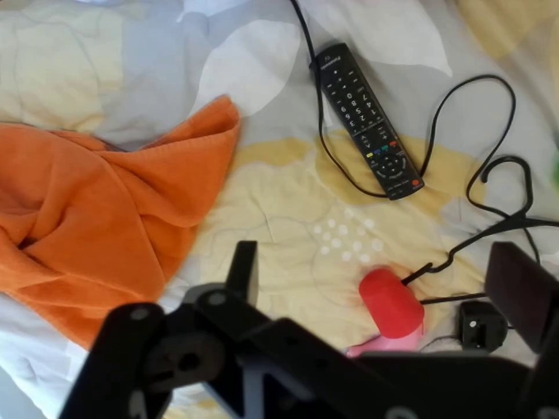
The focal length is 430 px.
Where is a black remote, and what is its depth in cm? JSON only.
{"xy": [346, 86], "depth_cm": 50.0}
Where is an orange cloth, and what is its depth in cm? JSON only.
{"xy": [58, 220], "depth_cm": 51.4}
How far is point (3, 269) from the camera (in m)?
0.481
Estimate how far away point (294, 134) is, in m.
0.549
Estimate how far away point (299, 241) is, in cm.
62.6
